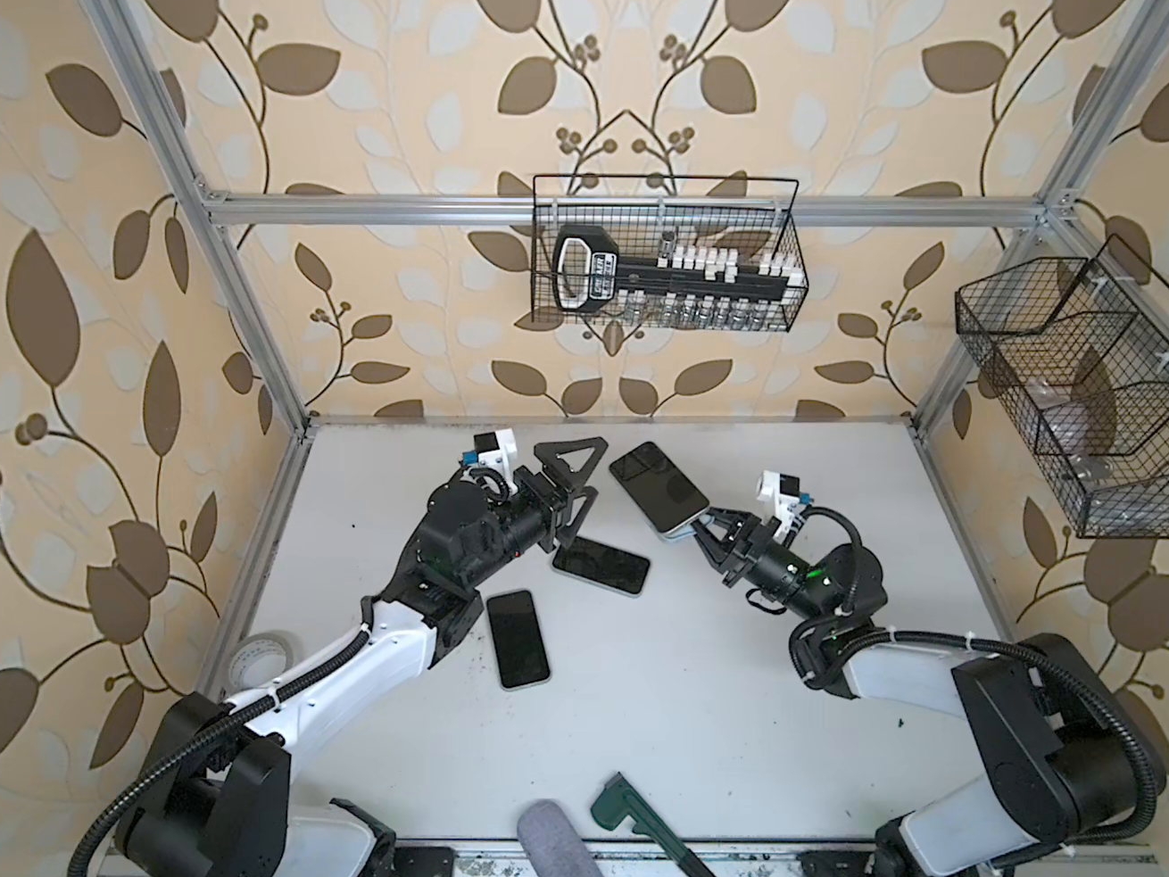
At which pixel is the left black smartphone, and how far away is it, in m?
(520, 647), 0.931 m
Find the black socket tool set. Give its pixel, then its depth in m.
(679, 285), 0.850 m
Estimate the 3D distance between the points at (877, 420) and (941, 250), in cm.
34.0
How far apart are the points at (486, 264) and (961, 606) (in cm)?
88.7
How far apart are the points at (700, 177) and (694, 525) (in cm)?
49.4
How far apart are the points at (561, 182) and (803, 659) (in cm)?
70.2
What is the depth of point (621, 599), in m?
0.990
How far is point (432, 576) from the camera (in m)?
0.649
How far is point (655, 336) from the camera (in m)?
1.125
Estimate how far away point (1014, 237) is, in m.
0.972
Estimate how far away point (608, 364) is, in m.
1.167
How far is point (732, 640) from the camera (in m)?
0.925
